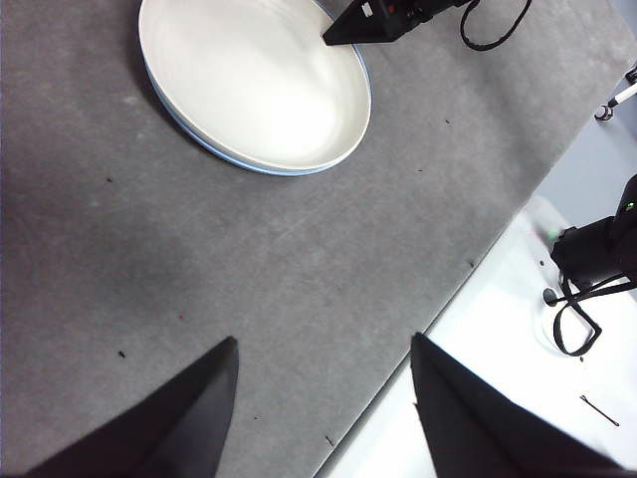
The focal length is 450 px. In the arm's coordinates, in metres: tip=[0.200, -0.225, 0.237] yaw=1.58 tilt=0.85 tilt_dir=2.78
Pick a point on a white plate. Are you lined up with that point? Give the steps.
White plate: pixel (244, 72)
Going straight down, the gripper lands at: (205, 405)
Gap right in the image ≈ 0.001 m
Gap up in the image ≈ 0.273 m
Image right, in the arm's axes = (cos(yaw), sin(yaw)) = (cos(1.58), sin(1.58)) = (-0.009, 1.000)
Image up, in the arm's axes = (-sin(yaw), cos(yaw)) = (-1.000, -0.009)
Move = gap right × image right + gap up × image up = 0.001 × (-0.009, 1.000) + 0.273 × (-1.000, -0.009) = (-0.273, -0.001) m
Target = tip + move = (0.200, -0.225) + (-0.273, -0.001) = (-0.073, -0.226) m
Length of the move = √((-0.273)² + (-0.001)²) = 0.273 m
Lined up (within 0.02 m)? 0.273 ≥ 0.02, so no
